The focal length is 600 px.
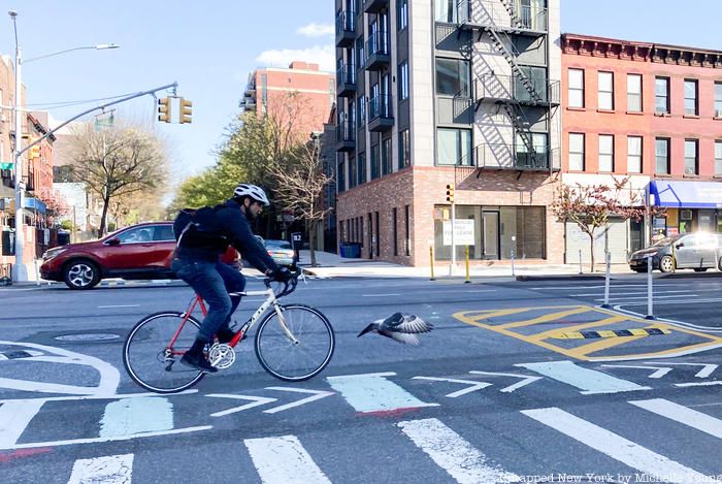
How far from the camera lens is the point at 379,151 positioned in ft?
113

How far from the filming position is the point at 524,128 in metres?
30.4

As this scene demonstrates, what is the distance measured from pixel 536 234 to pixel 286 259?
13458 millimetres

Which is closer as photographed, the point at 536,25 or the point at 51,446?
the point at 51,446

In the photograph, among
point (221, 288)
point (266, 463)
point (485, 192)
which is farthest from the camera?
point (485, 192)

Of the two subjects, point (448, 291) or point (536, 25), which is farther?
point (536, 25)

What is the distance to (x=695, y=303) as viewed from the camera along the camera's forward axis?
498 inches

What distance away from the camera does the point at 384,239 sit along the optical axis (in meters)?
33.5

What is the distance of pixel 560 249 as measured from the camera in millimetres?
31094

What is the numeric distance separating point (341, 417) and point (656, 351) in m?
4.86

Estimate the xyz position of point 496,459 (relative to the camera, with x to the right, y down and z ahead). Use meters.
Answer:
(0.91, 1.46, 4.05)

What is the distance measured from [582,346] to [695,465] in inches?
166

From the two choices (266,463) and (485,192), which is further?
(485,192)

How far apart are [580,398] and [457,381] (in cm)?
121

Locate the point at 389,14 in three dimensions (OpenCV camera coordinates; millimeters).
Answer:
(1527, -12217, 32406)

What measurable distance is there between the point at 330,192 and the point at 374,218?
54.0 ft

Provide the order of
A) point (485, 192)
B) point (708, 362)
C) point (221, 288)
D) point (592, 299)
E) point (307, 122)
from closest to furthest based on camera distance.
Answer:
point (221, 288) < point (708, 362) < point (592, 299) < point (485, 192) < point (307, 122)

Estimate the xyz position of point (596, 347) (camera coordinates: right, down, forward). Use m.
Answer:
(3.14, 1.40, 8.02)

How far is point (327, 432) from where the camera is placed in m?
4.59

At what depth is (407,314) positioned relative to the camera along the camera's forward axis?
414 inches

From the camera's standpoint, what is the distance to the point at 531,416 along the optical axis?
4980 millimetres

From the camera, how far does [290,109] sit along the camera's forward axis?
47.8m

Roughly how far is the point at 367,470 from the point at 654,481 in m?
1.77
